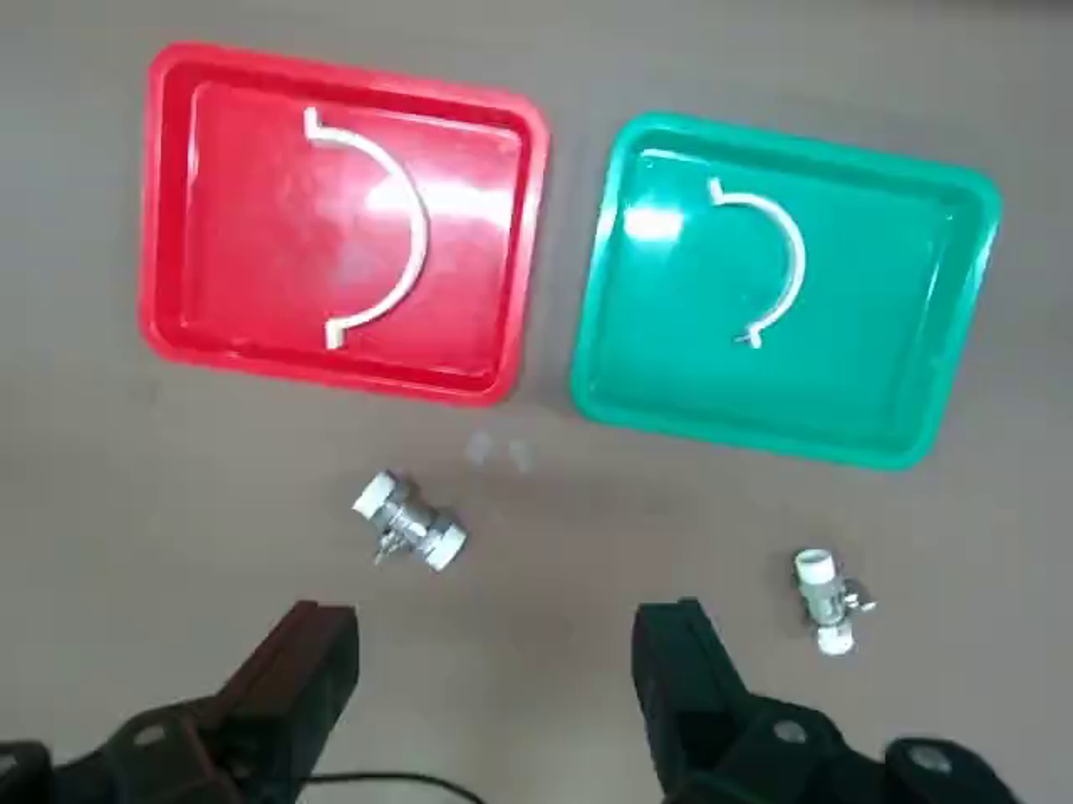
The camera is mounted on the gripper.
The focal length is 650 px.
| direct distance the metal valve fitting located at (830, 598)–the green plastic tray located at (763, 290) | 29.6 centimetres |
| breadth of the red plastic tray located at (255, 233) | 33.3 centimetres |
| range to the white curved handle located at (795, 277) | 57.3 centimetres |
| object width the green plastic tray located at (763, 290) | 33.4 centimetres |
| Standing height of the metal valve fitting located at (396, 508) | 4.8 centimetres |
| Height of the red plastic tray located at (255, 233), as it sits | 2.6 centimetres |
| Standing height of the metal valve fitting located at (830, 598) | 2.8 centimetres |
